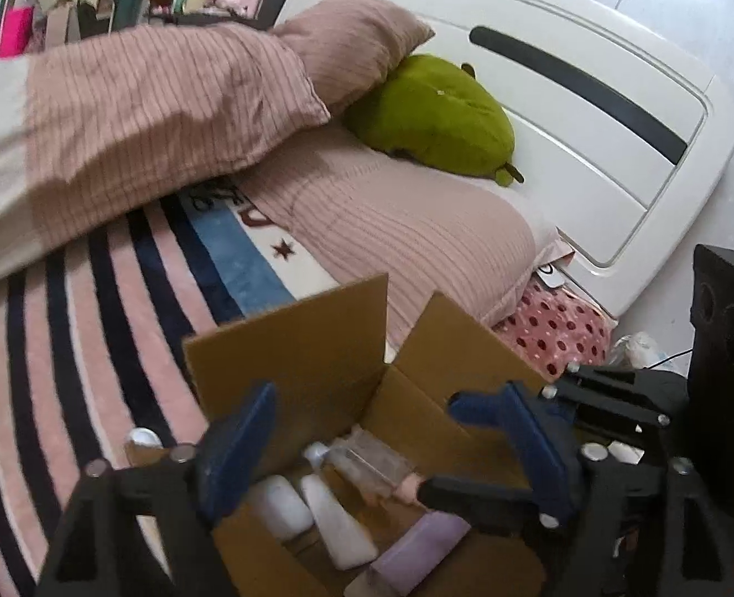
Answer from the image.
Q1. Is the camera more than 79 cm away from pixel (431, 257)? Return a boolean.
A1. False

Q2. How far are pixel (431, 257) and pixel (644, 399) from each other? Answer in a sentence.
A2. That's roughly 29.6 cm.

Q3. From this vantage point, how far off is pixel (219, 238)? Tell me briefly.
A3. Maybe 43.8 cm.

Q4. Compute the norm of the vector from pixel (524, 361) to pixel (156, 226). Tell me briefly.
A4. Around 48.4 cm.

